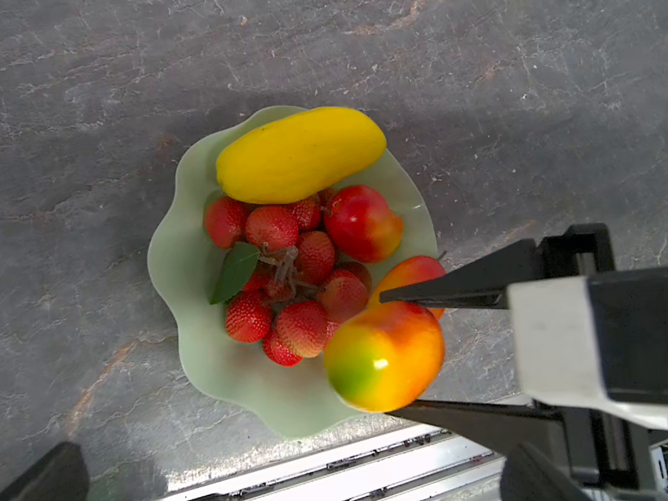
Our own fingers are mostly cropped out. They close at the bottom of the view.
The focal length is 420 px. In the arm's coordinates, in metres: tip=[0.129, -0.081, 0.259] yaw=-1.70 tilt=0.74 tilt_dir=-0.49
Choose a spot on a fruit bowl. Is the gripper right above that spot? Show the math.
Fruit bowl: pixel (187, 258)
Spot straight below the gripper: (192, 378)
Gap right in the image ≈ -0.007 m
Gap up in the image ≈ 0.076 m
Image right, in the arm's axes = (cos(yaw), sin(yaw)) = (cos(-1.70), sin(-1.70)) = (-0.129, -0.992)
Image up, in the arm's axes = (-sin(yaw), cos(yaw)) = (0.992, -0.129)
Move = gap right * image right + gap up * image up = -0.007 * (-0.129, -0.992) + 0.076 * (0.992, -0.129) = (0.076, -0.003) m
Goal = tip + move = (0.129, -0.081) + (0.076, -0.003) = (0.205, -0.084) m
Distance to move = sqrt(0.076^2 + (-0.003)^2) = 0.076 m
Lined up (within 0.02 m)? 0.076 >= 0.02, so no
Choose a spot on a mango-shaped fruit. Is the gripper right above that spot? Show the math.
Mango-shaped fruit: pixel (385, 369)
Spot straight below the gripper: (192, 378)
Gap right in the image ≈ 0.070 m
Gap up in the image ≈ 0.013 m
Image right, in the arm's axes = (cos(yaw), sin(yaw)) = (cos(-1.70), sin(-1.70)) = (-0.129, -0.992)
Image up, in the arm's axes = (-sin(yaw), cos(yaw)) = (0.992, -0.129)
Move = gap right * image right + gap up * image up = 0.070 * (-0.129, -0.992) + 0.013 * (0.992, -0.129) = (0.004, -0.071) m
Goal = tip + move = (0.129, -0.081) + (0.004, -0.071) = (0.133, -0.152) m
Distance to move = sqrt(0.004^2 + (-0.071)^2) = 0.071 m
Lined up (within 0.02 m)? 0.071 >= 0.02, so no
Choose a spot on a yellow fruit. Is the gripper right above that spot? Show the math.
Yellow fruit: pixel (300, 155)
Spot straight below the gripper: (192, 378)
Gap right in the image ≈ 0.060 m
Gap up in the image ≈ 0.137 m
Image right, in the arm's axes = (cos(yaw), sin(yaw)) = (cos(-1.70), sin(-1.70)) = (-0.129, -0.992)
Image up, in the arm's axes = (-sin(yaw), cos(yaw)) = (0.992, -0.129)
Move = gap right * image right + gap up * image up = 0.060 * (-0.129, -0.992) + 0.137 * (0.992, -0.129) = (0.128, -0.077) m
Goal = tip + move = (0.129, -0.081) + (0.128, -0.077) = (0.257, -0.158) m
Distance to move = sqrt(0.128^2 + (-0.077)^2) = 0.149 m
Lined up (within 0.02 m)? 0.149 >= 0.02, so no
